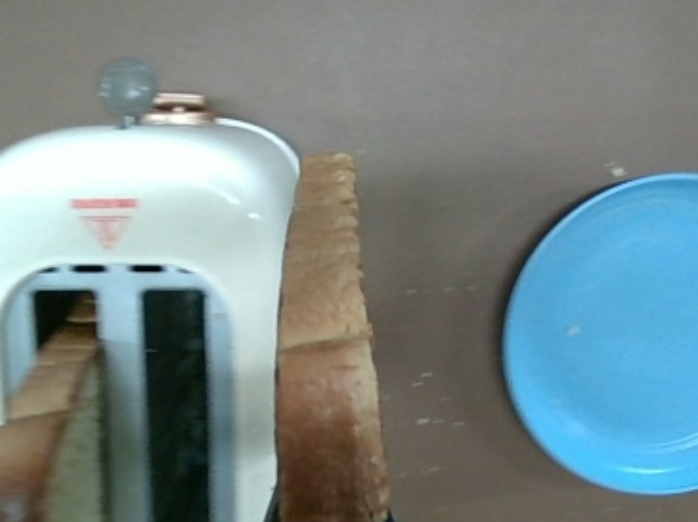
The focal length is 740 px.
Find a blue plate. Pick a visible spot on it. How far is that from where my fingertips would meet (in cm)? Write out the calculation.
Where the fingertips would meet: pixel (333, 506), depth ≈ 16.4 cm
Blue plate: pixel (672, 318), depth ≈ 45.6 cm
Ahead = object depth - fingertip depth = 45.6 - 16.4 = 29.2 cm
Right of the fingertips ≈ 19.1 cm
Down from the fingertips ≈ -0.5 cm
Total distance = √(ahead² + right² + down²) = √(29.2² + 19.1² + (-0.5)²) = 34.9 cm
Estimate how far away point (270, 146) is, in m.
0.38
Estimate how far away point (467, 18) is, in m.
0.43
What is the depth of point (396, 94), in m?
0.43
